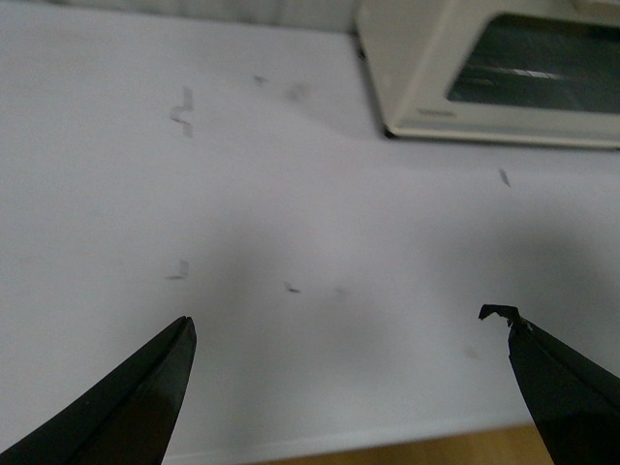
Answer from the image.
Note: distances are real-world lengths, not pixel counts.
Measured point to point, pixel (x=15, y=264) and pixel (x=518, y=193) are 46.4 cm apart.
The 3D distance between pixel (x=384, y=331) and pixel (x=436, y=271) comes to 8.0 cm.
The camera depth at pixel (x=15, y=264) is 27.9 cm.
